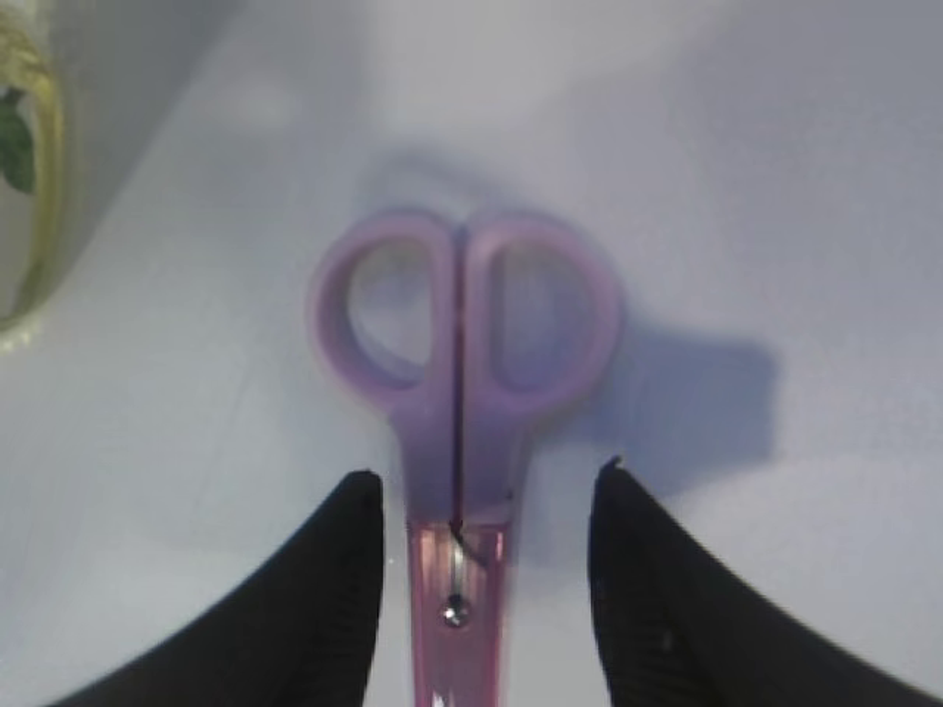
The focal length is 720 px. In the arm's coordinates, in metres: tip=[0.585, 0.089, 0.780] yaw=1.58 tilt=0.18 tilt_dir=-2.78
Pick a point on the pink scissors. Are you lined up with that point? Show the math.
Pink scissors: pixel (461, 376)
Spot straight below the gripper: (488, 492)
Offset right in the image ≈ -0.005 m
Offset up in the image ≈ 0.021 m
Image right, in the arm's axes = (cos(yaw), sin(yaw)) = (cos(1.58), sin(1.58)) = (-0.009, 1.000)
Image up, in the arm's axes = (-sin(yaw), cos(yaw)) = (-1.000, -0.009)
Move = offset right * image right + offset up * image up = -0.005 * (-0.009, 1.000) + 0.021 * (-1.000, -0.009) = (-0.021, -0.005) m
Target = tip + move = (0.585, 0.089) + (-0.021, -0.005) = (0.564, 0.084) m
Distance to move = sqrt((-0.021)^2 + (-0.005)^2) = 0.022 m
Lined up (within 0.02 m)? 0.022 >= 0.02, so no
